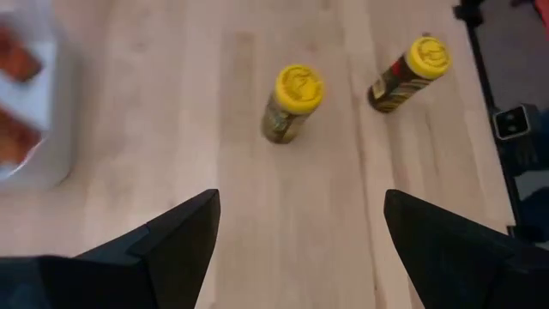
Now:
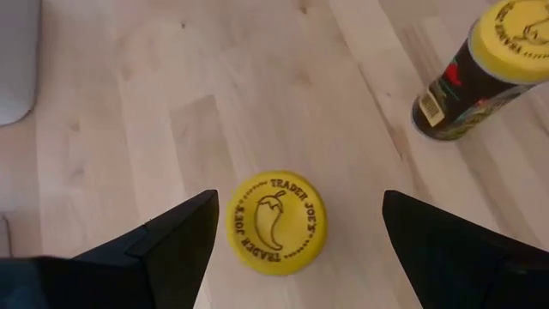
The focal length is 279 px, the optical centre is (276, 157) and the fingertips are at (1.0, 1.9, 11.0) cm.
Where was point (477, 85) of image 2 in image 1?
[403, 74]
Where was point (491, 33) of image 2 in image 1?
[415, 50]
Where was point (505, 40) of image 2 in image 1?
[420, 54]
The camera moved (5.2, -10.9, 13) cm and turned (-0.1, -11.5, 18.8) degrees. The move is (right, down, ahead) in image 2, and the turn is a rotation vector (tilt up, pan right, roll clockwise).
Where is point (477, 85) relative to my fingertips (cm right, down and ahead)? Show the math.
Match in image 1: (403, 74)
Lens distortion: small
Without the rotation = (403, 74) rotated by (0.1, 11.5, -18.8) degrees = (438, 14)
Shift in y = 14 − 85 = -71 px
Pixels from centre = 14 − 157 = -143 px
Depth = (focal length × move down − pixels from centre × move ahead) / shift = (279 × (-10.9) − (-143) × 13) / (-71) = (-3041.1 − (-1859)) / (-71) = -1182.1 / (-71) = 16.6 cm
Right of the camera = (x − centre x) × depth / focal length = (477 − 276) × 16.6 / 279 = 12.0 cm
Down from the camera = (y − centre y) × depth / focal length = (85 − 157) × 16.6 / 279 = -4.3 cm
Offset = (right, down, depth) − fingertips = (12.0, -4.3, 16.6) − (1.0, 1.9, 11.0) = (11.0, -6.2, 5.6) cm
Between the fingers? no
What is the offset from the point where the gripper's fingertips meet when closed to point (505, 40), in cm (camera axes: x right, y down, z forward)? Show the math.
Match in image 1: (420, 54)
Lens distortion: small
Without the rotation = (420, 54) rotated by (0.1, 11.5, -18.8) degrees = (450, -15)
Shift in x = 450 − 505 = -55 px
Pixels from centre = 450 − 276 = 174 px
Depth = (focal length × move right − pixels from centre × move ahead) / shift = (279 × 5.2 − 174 × 13) / (-55) = (1450.8 − 2262) / (-55) = -811.2 / (-55) = 14.7 cm
Right of the camera = (x − centre x) × depth / focal length = (505 − 276) × 14.7 / 279 = 12.1 cm
Down from the camera = (y − centre y) × depth / focal length = (40 − 157) × 14.7 / 279 = -6.2 cm
Offset = (right, down, depth) − fingertips = (12.1, -6.2, 14.7) − (1.0, 1.9, 11.0) = (11.1, -8.1, 3.7) cm
Between the fingers? no
